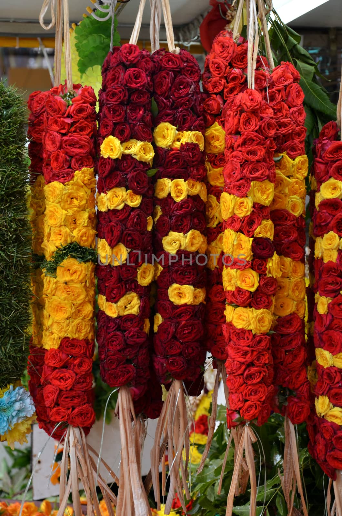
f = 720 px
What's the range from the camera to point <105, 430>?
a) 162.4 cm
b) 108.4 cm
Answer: a
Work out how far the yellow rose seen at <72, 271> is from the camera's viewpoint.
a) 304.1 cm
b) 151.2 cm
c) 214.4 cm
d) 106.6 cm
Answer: d
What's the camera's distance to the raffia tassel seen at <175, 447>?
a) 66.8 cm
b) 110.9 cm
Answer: b
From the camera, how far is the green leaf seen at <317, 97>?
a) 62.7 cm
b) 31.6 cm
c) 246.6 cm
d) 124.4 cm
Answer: d
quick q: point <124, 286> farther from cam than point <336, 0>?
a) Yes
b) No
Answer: b
